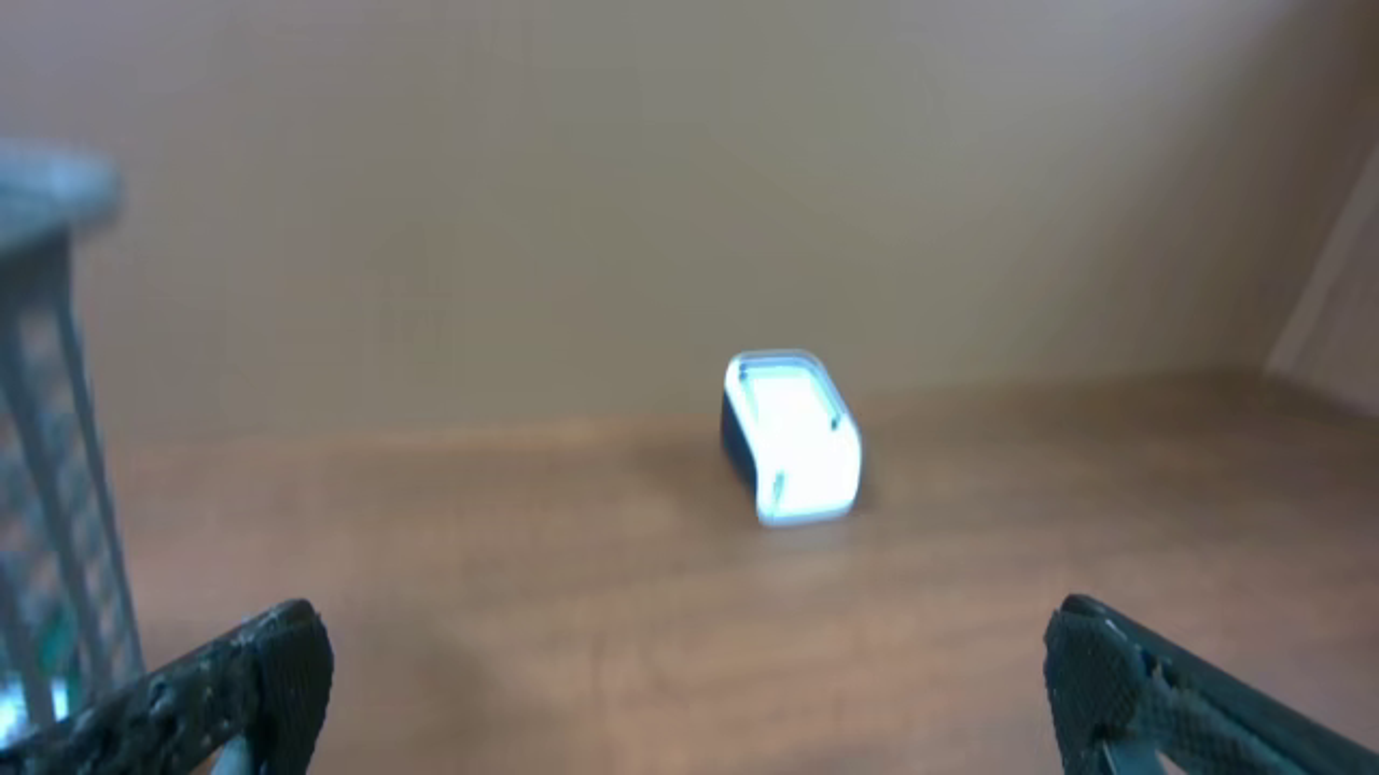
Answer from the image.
For a two-finger grasp, how wide is the scanner at 791,438? Use a full sentence. A grasp on the scanner at 791,438 requires a jaw opening of about 4.2 inches.
Say which is more distant from the camera: the scanner at 791,438 or the basket at 52,431. Use a full sentence. When the scanner at 791,438 and the basket at 52,431 are compared by camera distance, the farther is the scanner.
